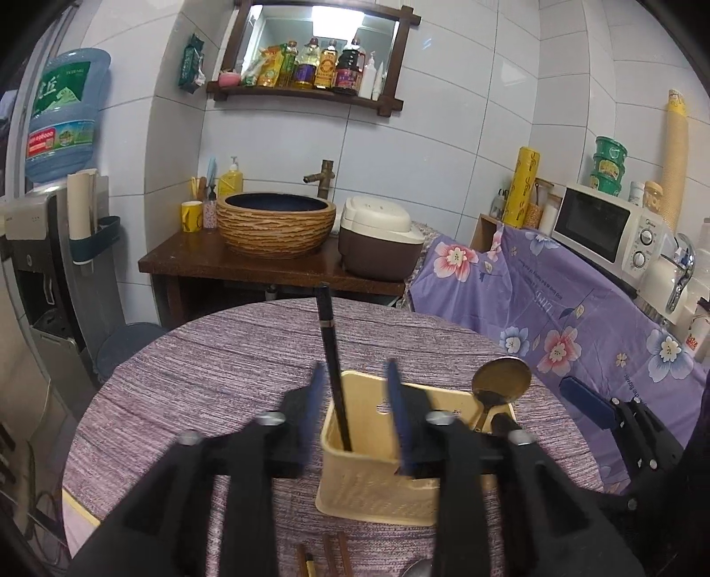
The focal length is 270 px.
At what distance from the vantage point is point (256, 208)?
899mm

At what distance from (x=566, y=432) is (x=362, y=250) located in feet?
2.016

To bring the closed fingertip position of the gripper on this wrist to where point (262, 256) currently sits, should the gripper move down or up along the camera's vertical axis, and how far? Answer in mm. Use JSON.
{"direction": "up", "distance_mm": 150}

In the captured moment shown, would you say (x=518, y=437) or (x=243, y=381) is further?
(x=243, y=381)

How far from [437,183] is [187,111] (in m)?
1.058

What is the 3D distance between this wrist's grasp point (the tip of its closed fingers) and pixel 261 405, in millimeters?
252

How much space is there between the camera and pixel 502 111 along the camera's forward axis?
3.020 ft

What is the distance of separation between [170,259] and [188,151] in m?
0.474

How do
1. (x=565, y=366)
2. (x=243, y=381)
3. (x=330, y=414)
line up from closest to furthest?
(x=330, y=414) < (x=243, y=381) < (x=565, y=366)

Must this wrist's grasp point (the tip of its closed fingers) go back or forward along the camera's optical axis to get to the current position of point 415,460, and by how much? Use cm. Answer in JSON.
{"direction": "back", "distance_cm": 6.6}

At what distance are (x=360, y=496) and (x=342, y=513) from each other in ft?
0.229

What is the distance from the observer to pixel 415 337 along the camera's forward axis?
0.520m

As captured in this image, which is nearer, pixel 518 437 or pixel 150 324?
pixel 518 437

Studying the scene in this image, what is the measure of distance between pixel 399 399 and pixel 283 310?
0.464m

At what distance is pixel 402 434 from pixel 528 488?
42 mm

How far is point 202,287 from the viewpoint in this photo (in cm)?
87.5

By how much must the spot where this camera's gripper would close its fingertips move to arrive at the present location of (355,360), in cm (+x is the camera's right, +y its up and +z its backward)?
(0.0, -6.6, -30.6)

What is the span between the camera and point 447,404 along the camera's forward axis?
0.200 meters

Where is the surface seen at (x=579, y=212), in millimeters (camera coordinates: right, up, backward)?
(803, 306, -694)

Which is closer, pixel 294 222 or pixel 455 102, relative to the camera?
pixel 294 222

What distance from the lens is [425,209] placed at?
113.9 centimetres

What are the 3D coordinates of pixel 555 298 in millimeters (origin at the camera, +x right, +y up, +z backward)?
(645, -1, -710)

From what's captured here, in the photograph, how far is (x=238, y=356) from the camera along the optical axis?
15.35 inches

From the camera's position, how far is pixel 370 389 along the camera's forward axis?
201 mm

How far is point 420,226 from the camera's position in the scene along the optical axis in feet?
3.389

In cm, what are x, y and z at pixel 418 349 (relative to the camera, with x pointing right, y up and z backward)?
(11.5, -9.6, -48.8)

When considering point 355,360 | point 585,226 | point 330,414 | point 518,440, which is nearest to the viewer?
point 518,440
